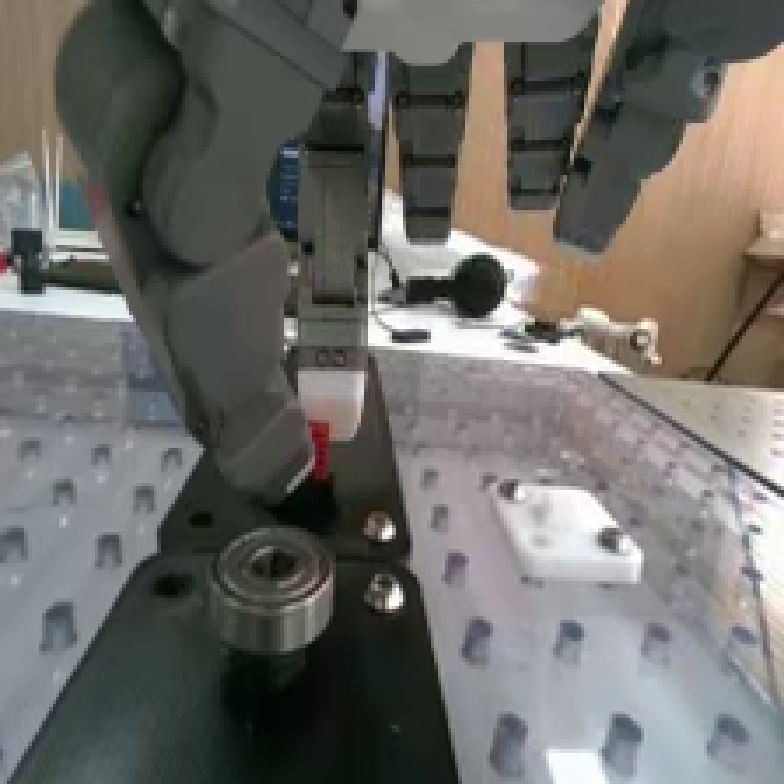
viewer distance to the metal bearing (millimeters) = 86
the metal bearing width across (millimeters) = 21
